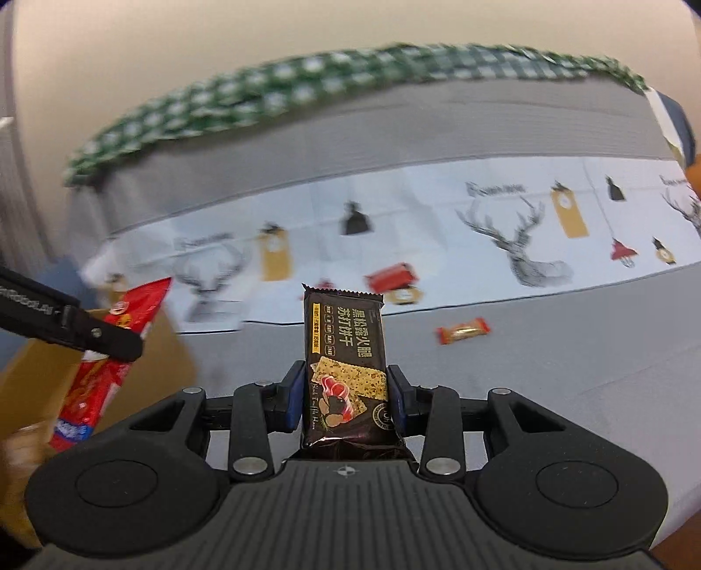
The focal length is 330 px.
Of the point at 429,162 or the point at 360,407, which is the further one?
the point at 429,162

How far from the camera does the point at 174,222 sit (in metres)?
0.62

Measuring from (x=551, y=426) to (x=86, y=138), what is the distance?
3.680ft

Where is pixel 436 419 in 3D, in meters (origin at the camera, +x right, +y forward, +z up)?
(0.022, 0.077, -0.032)

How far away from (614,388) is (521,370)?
0.13 meters

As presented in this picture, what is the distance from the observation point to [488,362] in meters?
0.38

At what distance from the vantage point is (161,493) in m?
0.04

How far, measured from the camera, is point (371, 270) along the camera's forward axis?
0.59 meters

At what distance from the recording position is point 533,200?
56.1 cm

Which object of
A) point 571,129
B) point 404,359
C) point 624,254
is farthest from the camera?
point 571,129

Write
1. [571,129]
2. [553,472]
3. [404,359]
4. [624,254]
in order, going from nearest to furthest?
[553,472] → [404,359] → [624,254] → [571,129]

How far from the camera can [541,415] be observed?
0.07 m

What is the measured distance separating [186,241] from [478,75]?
28.35 inches

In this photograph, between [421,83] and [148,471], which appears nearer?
[148,471]

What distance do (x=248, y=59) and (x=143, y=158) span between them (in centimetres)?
33.4

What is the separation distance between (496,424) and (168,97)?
2.687 feet

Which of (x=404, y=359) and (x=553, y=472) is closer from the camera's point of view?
(x=553, y=472)

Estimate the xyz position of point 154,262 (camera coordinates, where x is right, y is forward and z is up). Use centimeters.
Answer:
(-42.5, 63.1, 6.9)

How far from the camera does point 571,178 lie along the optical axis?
551 mm

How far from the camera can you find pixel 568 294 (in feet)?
1.50

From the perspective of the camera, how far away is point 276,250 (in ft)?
2.07

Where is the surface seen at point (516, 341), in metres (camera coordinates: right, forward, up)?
(0.228, 0.399, -0.065)

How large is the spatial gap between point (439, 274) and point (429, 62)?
440 mm
